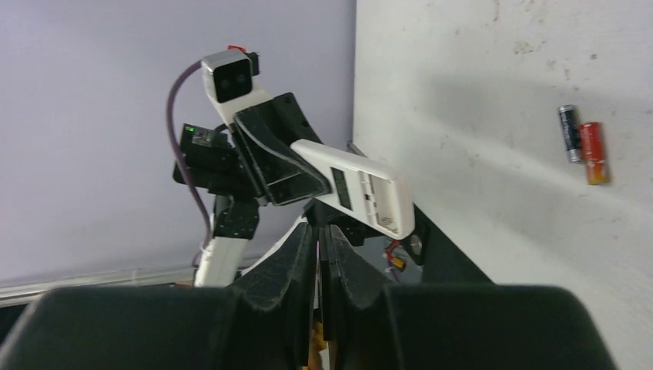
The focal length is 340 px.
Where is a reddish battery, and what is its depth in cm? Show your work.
Pixel: (591, 129)
Edges: (588, 123), (598, 184)
Apparent span = sqrt((598 - 588)^2 + (184 - 123)^2) = 62 px
Actual span ≈ 4.2 cm
Distance from the camera = focal length * actual span / apparent span = 340 * 4.2 / 62 = 23.0 cm
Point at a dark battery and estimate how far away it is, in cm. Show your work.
Pixel: (567, 109)
Edges: (566, 104), (575, 162)
Apparent span = sqrt((575 - 566)^2 + (162 - 104)^2) = 59 px
Actual span ≈ 4.2 cm
Distance from the camera = focal length * actual span / apparent span = 340 * 4.2 / 59 = 24.2 cm
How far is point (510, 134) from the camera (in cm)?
30.5
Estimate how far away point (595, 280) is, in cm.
23.8
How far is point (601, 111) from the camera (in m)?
0.222
